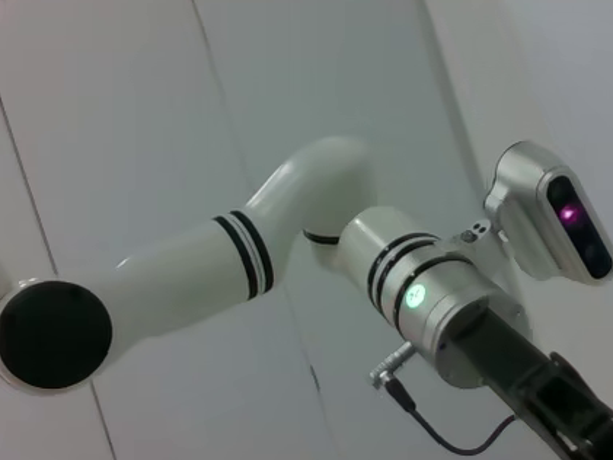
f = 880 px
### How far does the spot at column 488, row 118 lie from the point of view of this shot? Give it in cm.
124.4 cm

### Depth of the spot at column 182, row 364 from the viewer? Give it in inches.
54.6 in

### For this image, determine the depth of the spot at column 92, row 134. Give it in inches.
55.9 in

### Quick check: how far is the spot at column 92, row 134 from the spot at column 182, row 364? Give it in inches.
15.3 in

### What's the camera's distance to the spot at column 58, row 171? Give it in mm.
1419 mm

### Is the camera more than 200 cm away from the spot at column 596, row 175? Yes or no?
No

